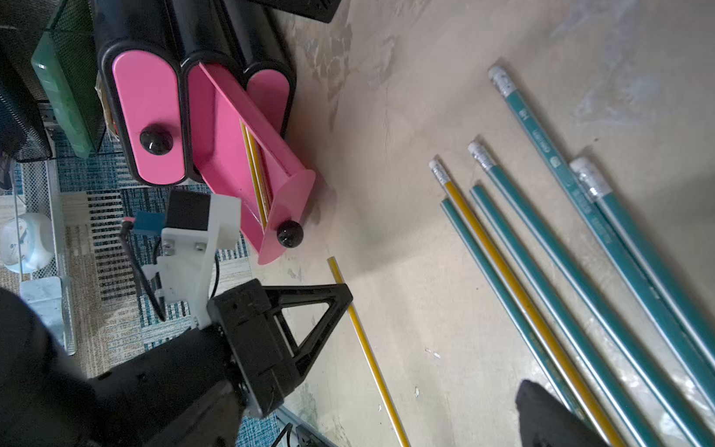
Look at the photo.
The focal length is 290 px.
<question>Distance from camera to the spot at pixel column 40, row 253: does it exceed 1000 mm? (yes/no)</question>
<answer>No</answer>
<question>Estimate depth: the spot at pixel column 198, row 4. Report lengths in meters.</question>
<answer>0.354 m</answer>
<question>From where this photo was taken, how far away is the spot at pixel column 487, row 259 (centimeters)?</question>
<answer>17.4 cm</answer>
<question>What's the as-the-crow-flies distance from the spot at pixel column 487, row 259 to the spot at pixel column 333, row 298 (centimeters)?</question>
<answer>12.1 cm</answer>
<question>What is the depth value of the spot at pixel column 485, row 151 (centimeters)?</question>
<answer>16.9 cm</answer>
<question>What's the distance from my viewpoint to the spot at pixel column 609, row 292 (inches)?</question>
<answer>5.0 in</answer>
